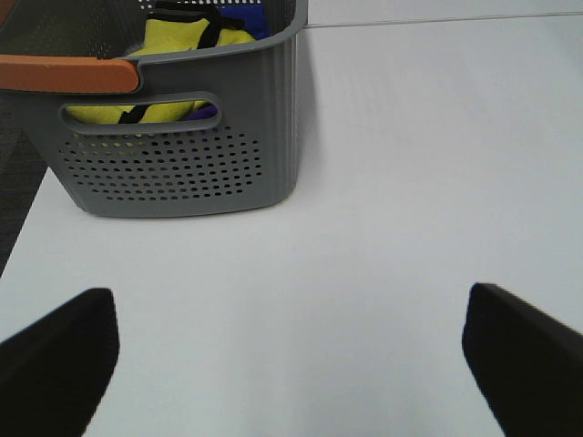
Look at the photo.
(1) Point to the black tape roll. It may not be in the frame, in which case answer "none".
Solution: none
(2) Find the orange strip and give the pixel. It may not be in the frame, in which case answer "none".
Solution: column 68, row 73
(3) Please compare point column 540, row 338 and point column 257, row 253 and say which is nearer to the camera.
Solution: Point column 540, row 338
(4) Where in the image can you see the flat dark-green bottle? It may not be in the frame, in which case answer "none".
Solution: none
